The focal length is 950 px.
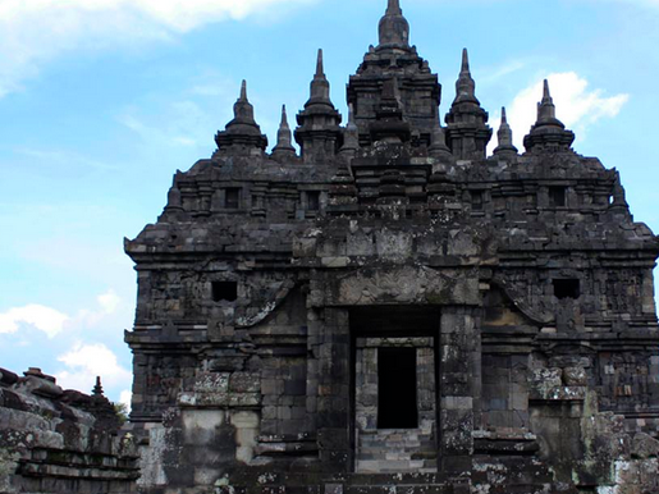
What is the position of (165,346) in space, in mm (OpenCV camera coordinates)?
(-6869, 4184, 40641)

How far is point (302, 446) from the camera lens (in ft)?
50.6

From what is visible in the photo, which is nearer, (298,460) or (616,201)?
(298,460)

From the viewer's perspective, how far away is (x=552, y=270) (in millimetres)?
39949

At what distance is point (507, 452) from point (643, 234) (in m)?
27.0

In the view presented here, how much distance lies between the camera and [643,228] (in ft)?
131

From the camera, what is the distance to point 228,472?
16072 mm

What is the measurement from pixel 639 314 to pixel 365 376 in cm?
1989

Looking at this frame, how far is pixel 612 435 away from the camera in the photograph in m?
15.9

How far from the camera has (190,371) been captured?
40.3m

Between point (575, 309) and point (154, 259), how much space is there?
59.8 ft

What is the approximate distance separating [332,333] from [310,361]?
0.62 metres

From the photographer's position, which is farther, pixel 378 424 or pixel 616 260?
pixel 616 260

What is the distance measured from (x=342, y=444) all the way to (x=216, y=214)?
96.0ft

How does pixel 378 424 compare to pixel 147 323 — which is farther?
pixel 147 323

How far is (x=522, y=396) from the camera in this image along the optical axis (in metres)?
16.1

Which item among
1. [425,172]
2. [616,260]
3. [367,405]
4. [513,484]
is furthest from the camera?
[616,260]

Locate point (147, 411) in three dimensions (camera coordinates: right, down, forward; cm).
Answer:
(-753, 685, 4014)

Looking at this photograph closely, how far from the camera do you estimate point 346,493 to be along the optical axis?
14.7m

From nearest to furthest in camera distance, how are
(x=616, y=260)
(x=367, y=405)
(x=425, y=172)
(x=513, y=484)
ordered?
(x=513, y=484) < (x=425, y=172) < (x=367, y=405) < (x=616, y=260)

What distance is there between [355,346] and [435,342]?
1899 mm

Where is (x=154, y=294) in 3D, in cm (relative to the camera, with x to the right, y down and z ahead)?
(-756, 209, 4187)

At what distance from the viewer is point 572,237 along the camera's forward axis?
131 ft
